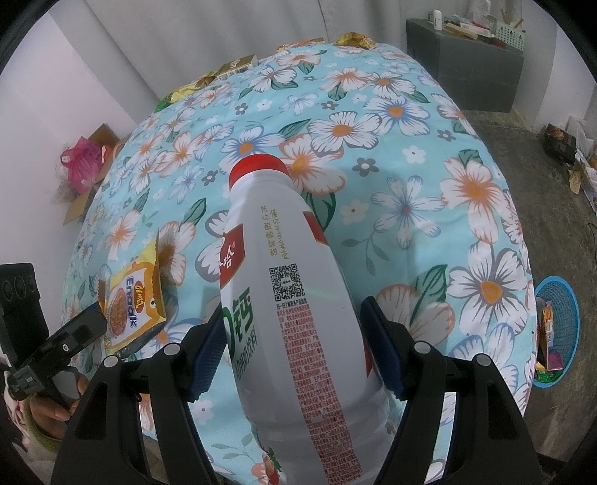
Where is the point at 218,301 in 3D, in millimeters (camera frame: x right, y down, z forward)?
(-53, 37, 148)

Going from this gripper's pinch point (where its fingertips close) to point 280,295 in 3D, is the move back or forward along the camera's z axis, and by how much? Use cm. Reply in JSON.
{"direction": "back", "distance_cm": 4.2}

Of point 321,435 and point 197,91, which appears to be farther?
point 197,91

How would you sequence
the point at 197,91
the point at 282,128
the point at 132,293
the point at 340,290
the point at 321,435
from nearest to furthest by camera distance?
the point at 321,435
the point at 340,290
the point at 132,293
the point at 282,128
the point at 197,91

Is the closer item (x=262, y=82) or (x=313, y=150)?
(x=313, y=150)

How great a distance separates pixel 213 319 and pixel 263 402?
44 mm

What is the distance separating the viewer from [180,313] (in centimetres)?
15.2

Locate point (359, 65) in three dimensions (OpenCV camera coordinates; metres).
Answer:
(0.086, -0.249, 0.232)

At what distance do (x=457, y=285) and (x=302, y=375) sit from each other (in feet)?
0.357

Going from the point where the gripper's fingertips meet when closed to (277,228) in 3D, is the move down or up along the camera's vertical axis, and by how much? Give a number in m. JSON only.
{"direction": "up", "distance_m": 0.045}

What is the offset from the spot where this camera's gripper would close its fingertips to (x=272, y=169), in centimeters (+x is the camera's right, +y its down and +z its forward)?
(-1.6, -8.4, 0.5)

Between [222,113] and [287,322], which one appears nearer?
[287,322]

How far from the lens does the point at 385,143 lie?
0.169 m

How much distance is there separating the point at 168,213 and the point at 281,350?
0.186 metres

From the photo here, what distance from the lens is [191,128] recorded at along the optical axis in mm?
264

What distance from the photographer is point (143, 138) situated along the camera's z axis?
312 mm

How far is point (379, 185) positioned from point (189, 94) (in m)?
0.411

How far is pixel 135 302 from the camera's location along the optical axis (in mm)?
154

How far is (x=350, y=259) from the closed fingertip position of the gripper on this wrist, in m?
0.044

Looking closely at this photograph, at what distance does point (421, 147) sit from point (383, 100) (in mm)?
78

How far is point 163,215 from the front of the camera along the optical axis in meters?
0.201

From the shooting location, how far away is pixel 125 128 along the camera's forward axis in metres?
0.768

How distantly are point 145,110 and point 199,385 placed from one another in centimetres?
124.5

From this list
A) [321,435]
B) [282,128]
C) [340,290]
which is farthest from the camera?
[282,128]

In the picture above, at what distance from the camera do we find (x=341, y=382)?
0.239 feet

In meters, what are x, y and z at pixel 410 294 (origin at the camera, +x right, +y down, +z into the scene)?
(0.067, 0.028, 0.122)

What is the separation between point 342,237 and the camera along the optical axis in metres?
0.146
